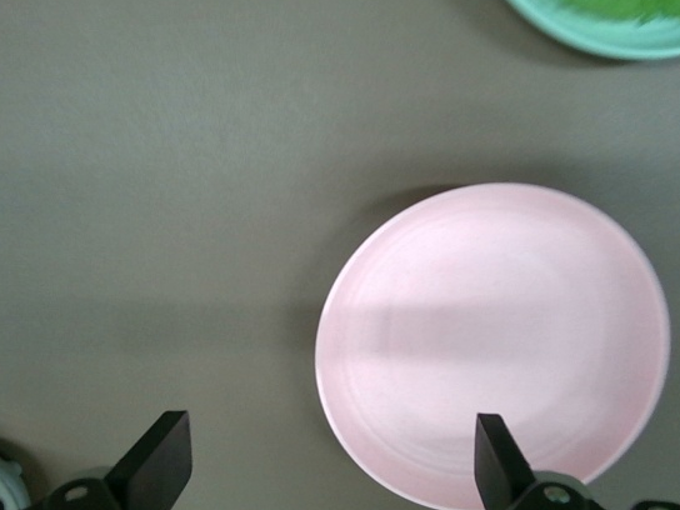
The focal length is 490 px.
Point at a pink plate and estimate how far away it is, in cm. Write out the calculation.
Pixel: (493, 345)
Endpoints: (320, 396), (662, 294)
Span in the image = sqrt((662 - 320)**2 + (396 - 294)**2) = 357 px
Actual span ~ 20.3 cm
Distance = focal length * actual span / span in the image = 490 * 20.3 / 357 = 27.9 cm
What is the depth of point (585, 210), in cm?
26.5
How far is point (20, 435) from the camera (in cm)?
31.8
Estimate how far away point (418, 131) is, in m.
0.275
